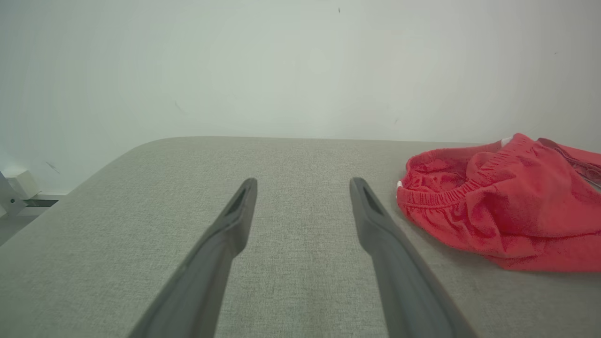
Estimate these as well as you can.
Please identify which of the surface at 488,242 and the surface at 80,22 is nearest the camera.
surface at 488,242
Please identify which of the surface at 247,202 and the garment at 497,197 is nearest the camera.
surface at 247,202
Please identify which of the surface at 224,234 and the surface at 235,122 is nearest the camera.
surface at 224,234
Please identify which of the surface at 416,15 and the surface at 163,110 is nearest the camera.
surface at 416,15
